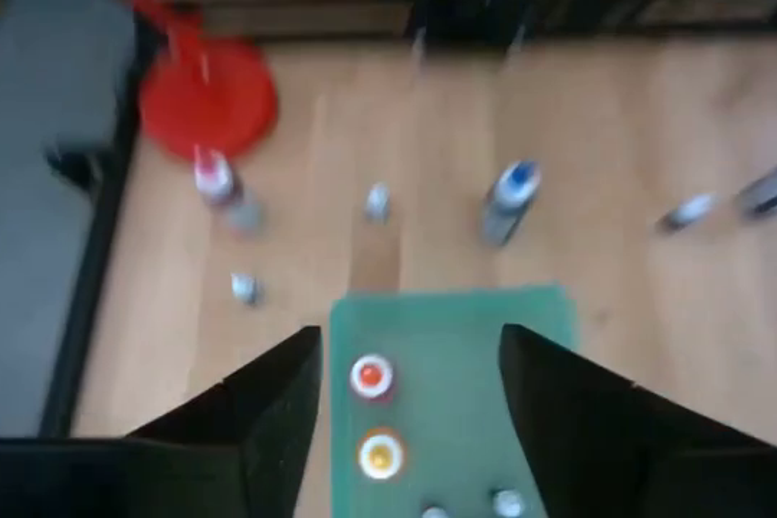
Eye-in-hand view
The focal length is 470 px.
Prompt: How far to the left or right of where the gripper is pointing is the orange-capped bottle at (370, 377)?
Response: 0.014 m left

Prompt: What lateral and vertical jog brings the TCP onto the line toward the yellow-capped bottle at (380, 456)?
Response: 0.006 m left / 0.217 m down

Prompt: How far forward, along the gripper's axis, is the orange-capped bottle at (370, 377) from the tips of the jaws?
Response: ~0.223 m

Prompt: Would the yellow-capped bottle at (380, 456) remain out ahead of the end effector after it moves 0.3 m forward?
Response: no

